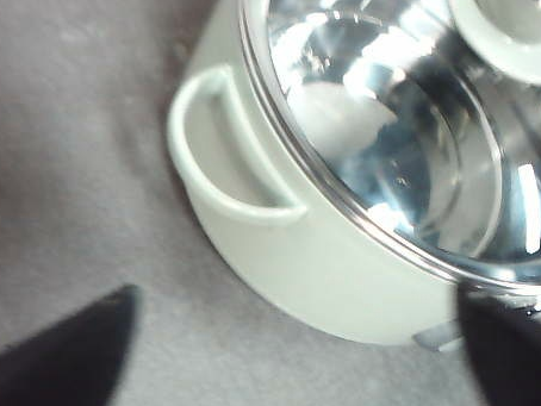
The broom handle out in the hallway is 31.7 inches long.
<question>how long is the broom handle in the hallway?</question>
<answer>The broom handle is 31.7 inches long.</answer>
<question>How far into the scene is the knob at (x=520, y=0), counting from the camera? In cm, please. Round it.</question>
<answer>approx. 21 cm</answer>
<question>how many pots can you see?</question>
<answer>There is one pot in view.</answer>
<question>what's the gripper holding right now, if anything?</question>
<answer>nothing, it's empty</answer>
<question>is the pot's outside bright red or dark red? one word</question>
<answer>Neither</answer>
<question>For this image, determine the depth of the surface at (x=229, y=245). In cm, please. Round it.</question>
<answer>approx. 28 cm</answer>
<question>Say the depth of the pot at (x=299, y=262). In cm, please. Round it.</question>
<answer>approx. 24 cm</answer>
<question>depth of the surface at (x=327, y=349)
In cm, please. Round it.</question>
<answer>approx. 33 cm</answer>
